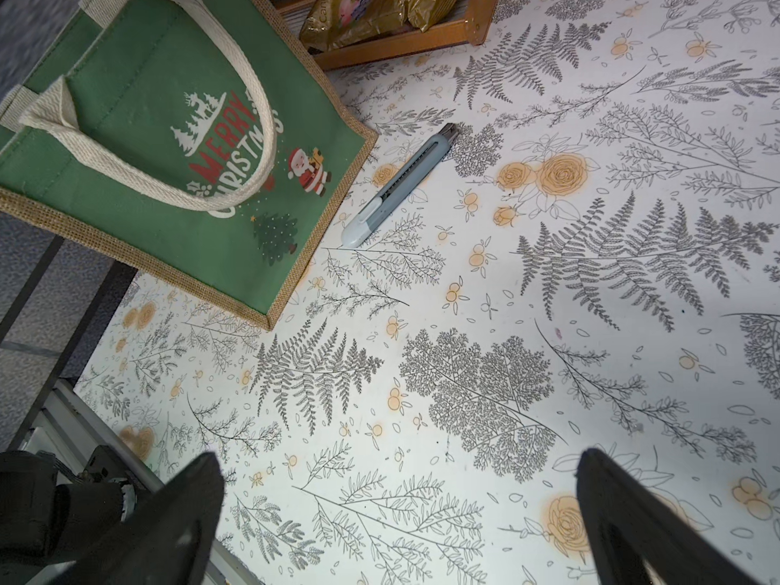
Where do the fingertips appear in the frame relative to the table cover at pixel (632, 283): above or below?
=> below
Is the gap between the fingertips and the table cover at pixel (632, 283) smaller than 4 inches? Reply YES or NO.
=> NO
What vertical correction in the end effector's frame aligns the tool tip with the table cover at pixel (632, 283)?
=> 1.4 inches down
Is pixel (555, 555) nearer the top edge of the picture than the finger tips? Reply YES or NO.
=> NO
